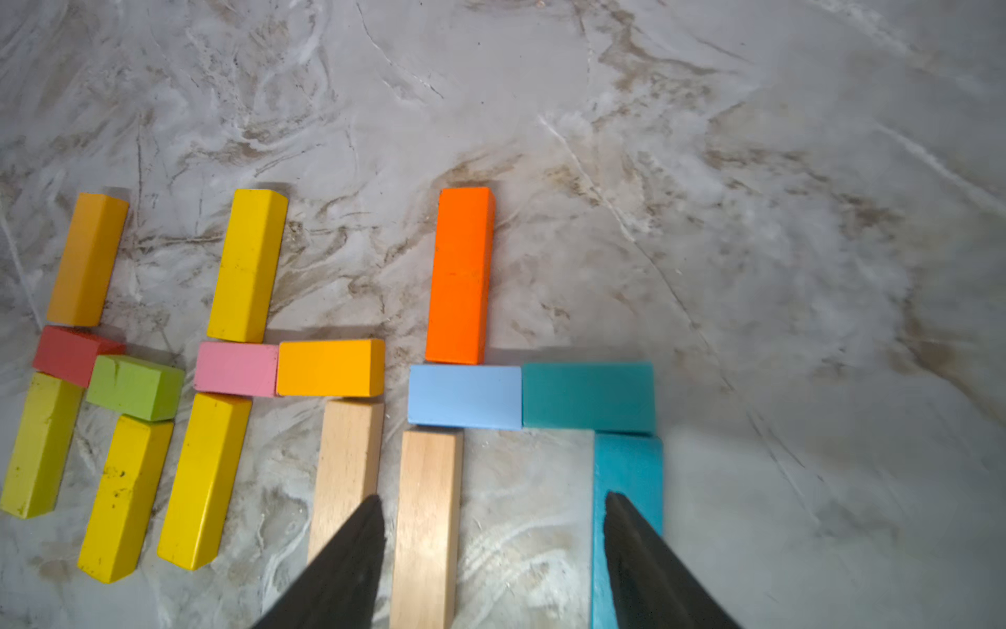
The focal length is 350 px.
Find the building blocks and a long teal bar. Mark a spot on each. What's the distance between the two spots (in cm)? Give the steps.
Building blocks: pixel (460, 272), depth: about 18.5 cm
Long teal bar: pixel (626, 468), depth: about 15.7 cm
Difference across the image: about 11.4 cm
Depth difference = 18.5 - 15.7 = 2.8 cm
Distance = sqrt(difference across the image^2 + depth difference^2) = sqrt(11.4^2 + 2.8^2) = 11.7 cm
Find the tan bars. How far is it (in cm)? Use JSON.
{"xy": [429, 490], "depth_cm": 17.5}
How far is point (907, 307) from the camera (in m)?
0.153
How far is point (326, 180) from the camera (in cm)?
23.0
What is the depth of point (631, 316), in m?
0.178
